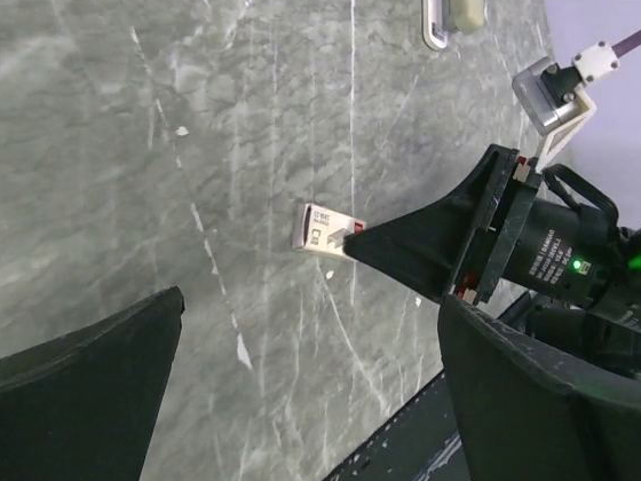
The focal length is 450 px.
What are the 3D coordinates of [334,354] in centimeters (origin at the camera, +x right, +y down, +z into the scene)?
(1.1, 8.4, 33.1)

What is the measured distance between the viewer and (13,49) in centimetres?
21.4

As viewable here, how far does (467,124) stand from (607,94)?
0.311 m

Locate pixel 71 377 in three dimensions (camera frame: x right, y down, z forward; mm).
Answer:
(-48, 26, 86)

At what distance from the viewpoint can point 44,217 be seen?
0.217 m

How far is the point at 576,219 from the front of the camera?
26.4 centimetres

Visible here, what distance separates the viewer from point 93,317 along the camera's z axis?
0.749 ft

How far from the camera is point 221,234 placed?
278mm

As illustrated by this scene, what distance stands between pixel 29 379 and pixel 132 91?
210 millimetres

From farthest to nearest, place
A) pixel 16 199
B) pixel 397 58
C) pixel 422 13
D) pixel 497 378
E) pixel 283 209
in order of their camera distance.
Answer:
pixel 422 13
pixel 397 58
pixel 283 209
pixel 16 199
pixel 497 378

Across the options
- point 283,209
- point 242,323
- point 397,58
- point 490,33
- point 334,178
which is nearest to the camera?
point 242,323

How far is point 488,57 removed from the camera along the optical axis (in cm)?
50.8

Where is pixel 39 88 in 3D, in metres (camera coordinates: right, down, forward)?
(-0.137, -0.074, 0.219)

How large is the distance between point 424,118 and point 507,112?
169 millimetres

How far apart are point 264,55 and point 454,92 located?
232 mm

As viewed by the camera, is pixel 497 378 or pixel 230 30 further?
pixel 230 30

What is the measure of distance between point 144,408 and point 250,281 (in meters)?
0.171

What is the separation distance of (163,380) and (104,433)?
0.114 feet

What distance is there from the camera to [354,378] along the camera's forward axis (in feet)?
1.124

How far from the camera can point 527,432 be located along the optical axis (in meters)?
0.082

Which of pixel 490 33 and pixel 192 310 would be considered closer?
pixel 192 310

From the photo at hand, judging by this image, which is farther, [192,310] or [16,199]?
[192,310]

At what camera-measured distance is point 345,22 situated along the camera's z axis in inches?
14.18
